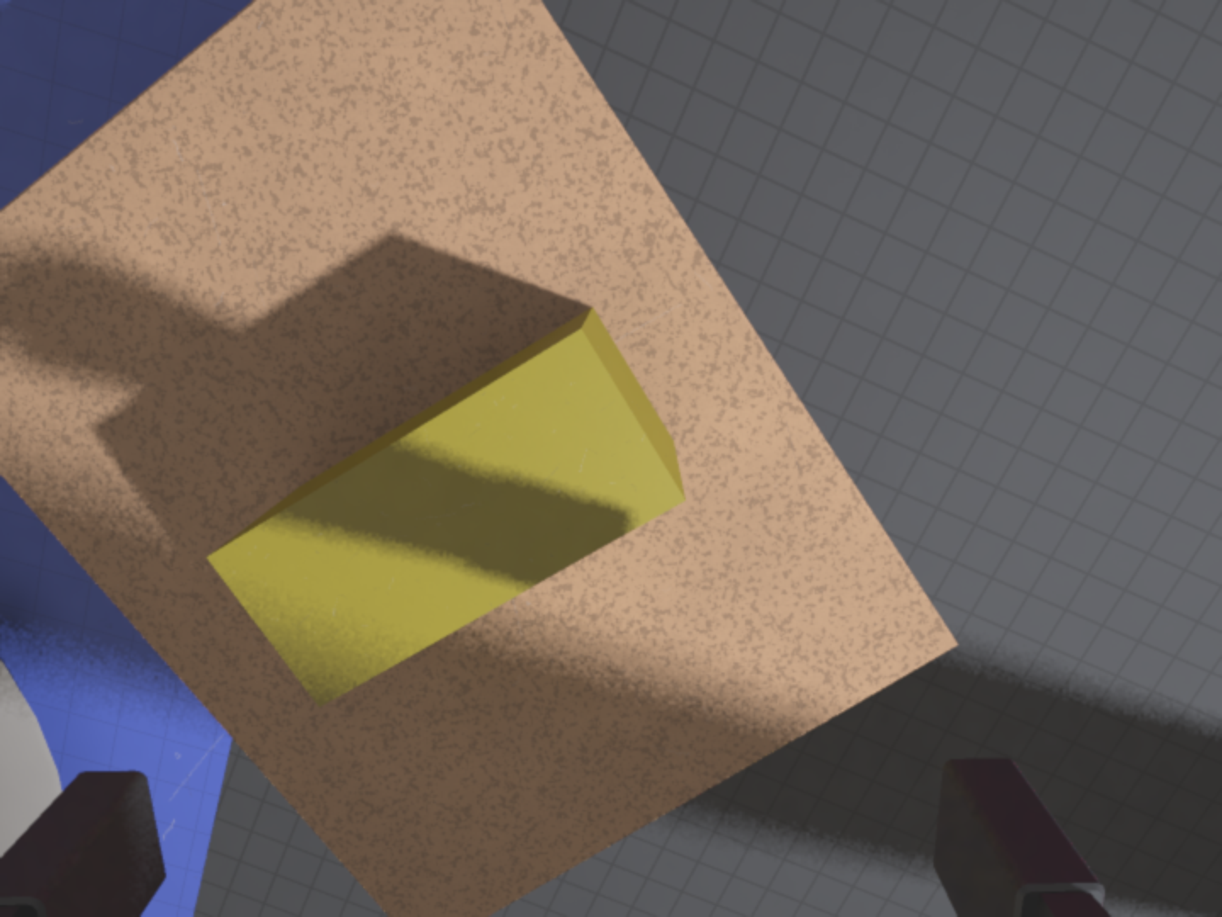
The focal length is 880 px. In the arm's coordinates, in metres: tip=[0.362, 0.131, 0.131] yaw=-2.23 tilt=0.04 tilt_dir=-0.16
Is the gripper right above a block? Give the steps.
Block: at (455, 510)
Spot straight below the gripper: (585, 552)
Error right in the picture ≈ -0.020 m
Error up in the picture ≈ 0.025 m
Picture right, in the arm's axes = (cos(yaw), sin(yaw)) = (cos(-2.23), sin(-2.23)) = (-0.612, -0.790)
Picture up, in the arm's axes = (-sin(yaw), cos(yaw)) = (0.790, -0.612)
Move = error right × picture right + error up × picture up = -0.020 × (-0.612, -0.790) + 0.025 × (0.790, -0.612) = (0.032, 0.001) m
Goal = tip + move = (0.362, 0.131) + (0.032, 0.001) = (0.394, 0.132) m
Length of the move = √(0.032² + 0.001²) = 0.032 m
Lined up (within 0.02 m)? 0.032 ≥ 0.02, so no
